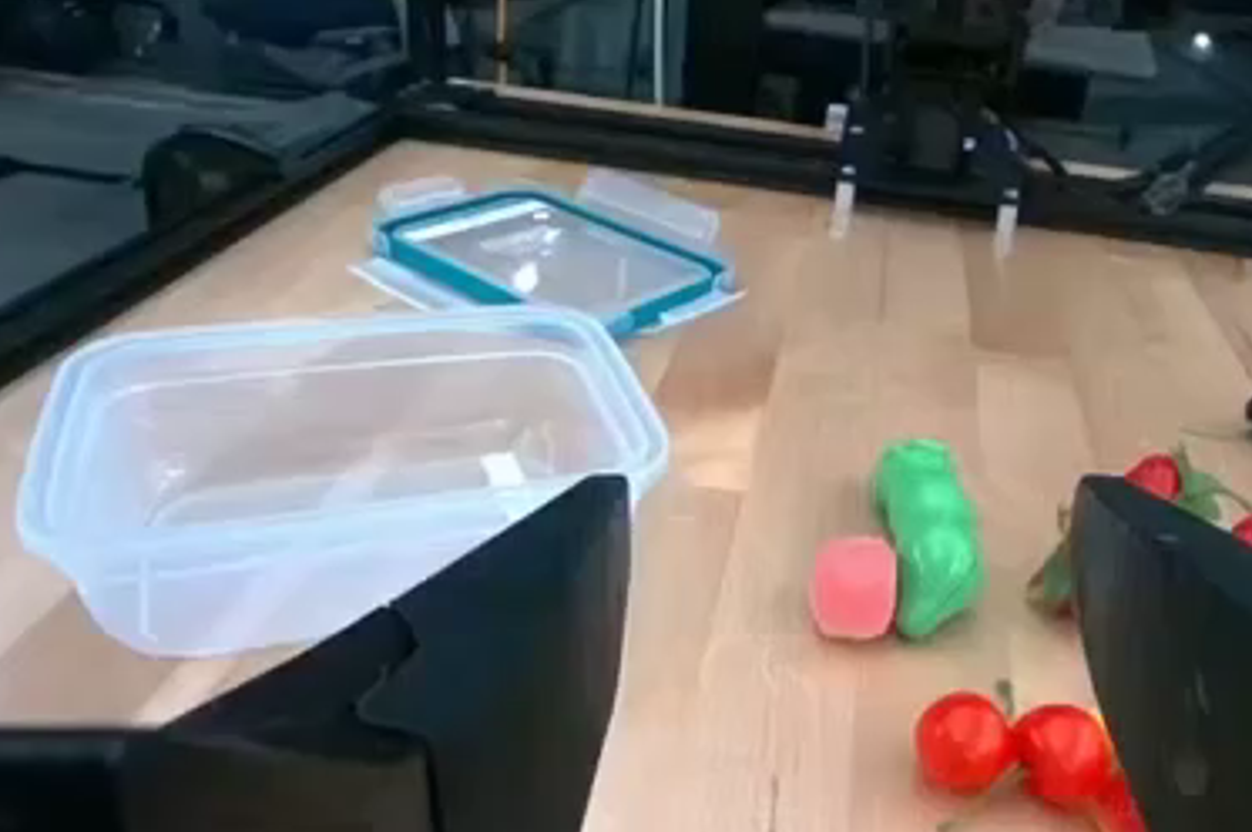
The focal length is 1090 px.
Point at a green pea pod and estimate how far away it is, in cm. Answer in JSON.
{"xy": [931, 521], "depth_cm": 35.3}
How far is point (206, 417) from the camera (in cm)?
37.1
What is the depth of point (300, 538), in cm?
28.6
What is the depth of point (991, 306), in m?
0.590
